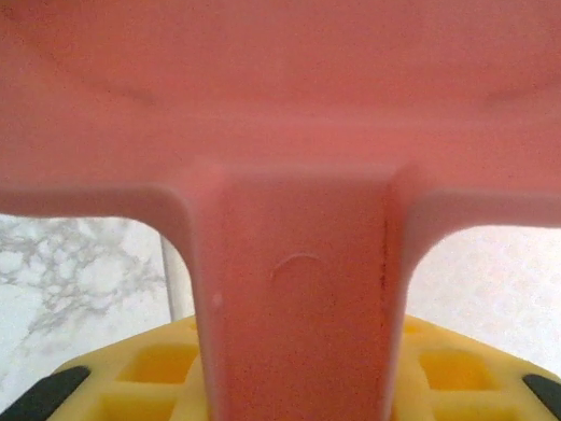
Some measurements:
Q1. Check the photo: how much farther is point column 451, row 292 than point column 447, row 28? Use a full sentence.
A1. In this image, point column 451, row 292 is behind point column 447, row 28 by roughly 0.712 m.

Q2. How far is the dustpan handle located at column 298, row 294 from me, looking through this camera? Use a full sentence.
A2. The dustpan handle located at column 298, row 294 is at a depth of 0.058 m.

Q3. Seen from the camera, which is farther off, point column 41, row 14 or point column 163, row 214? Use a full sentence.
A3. Depth comparison of point column 41, row 14 and point column 163, row 214: the farther is point column 41, row 14.

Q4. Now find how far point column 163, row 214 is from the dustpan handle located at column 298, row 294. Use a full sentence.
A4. The real-world distance between the dustpan handle located at column 298, row 294 and point column 163, row 214 is approximately 0.021 m.

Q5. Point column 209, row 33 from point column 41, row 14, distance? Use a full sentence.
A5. Point column 41, row 14 lies at a distance from point column 209, row 33 of about 0.029 m.

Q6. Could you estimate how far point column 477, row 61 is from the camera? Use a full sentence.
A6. From the lens, point column 477, row 61 is about 0.069 m away.

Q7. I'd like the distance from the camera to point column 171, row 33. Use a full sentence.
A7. The distance between the lens and point column 171, row 33 is 0.072 m.

